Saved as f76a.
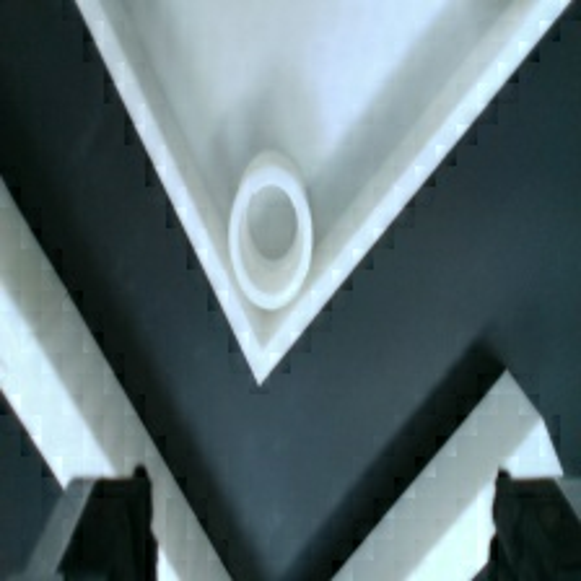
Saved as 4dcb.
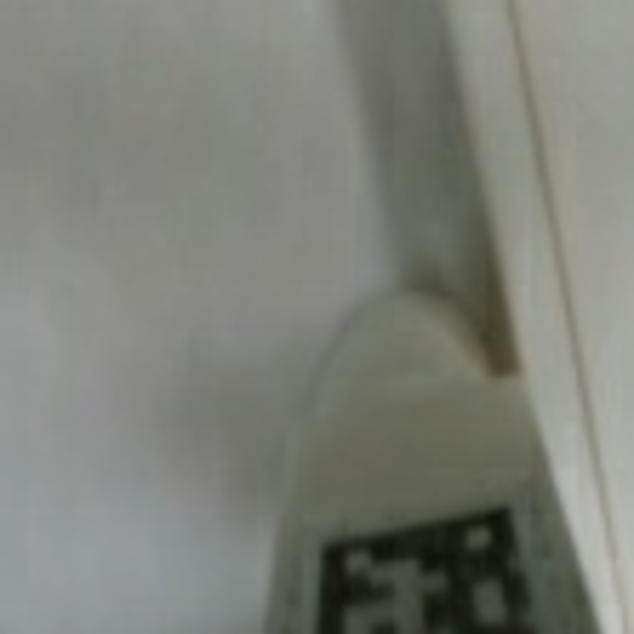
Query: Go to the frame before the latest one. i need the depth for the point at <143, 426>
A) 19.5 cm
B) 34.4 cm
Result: A)
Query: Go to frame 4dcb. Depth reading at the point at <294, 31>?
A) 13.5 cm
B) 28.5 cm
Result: A)
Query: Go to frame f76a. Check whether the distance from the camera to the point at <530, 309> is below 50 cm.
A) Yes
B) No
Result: A)
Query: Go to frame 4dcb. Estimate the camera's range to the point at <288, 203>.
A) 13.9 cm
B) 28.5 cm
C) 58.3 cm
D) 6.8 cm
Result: A)
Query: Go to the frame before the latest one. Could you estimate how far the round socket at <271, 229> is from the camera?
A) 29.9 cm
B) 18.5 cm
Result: B)
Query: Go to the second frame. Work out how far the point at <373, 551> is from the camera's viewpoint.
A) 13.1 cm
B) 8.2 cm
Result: B)
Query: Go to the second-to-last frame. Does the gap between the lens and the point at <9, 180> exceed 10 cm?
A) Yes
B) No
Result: A)
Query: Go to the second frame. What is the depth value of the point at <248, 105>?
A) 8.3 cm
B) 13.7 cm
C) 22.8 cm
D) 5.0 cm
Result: B)
